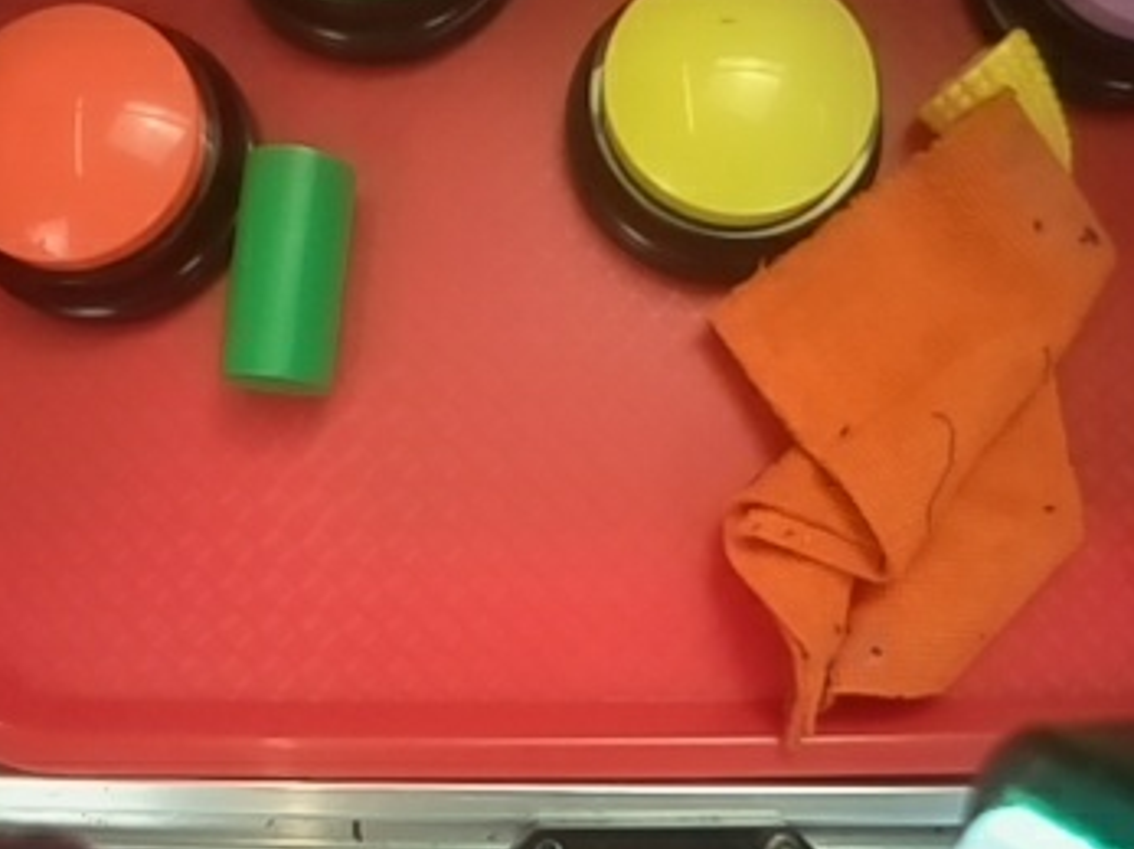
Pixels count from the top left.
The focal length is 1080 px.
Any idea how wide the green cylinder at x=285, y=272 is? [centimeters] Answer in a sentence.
The true width of the green cylinder at x=285, y=272 is 2.8 centimeters.
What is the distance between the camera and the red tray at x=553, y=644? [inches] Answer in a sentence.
Seen from the camera, the red tray at x=553, y=644 lies at a depth of 11.5 inches.
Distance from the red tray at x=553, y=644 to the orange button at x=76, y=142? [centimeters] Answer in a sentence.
The segment joining the orange button at x=76, y=142 and the red tray at x=553, y=644 has a length of 17.8 centimeters.
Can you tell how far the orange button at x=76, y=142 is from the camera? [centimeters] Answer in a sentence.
From the viewpoint of this photo, the orange button at x=76, y=142 is 26.7 centimeters away.
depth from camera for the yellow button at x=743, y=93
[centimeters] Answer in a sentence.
In camera coordinates, the yellow button at x=743, y=93 has a depth of 26.6 centimeters.
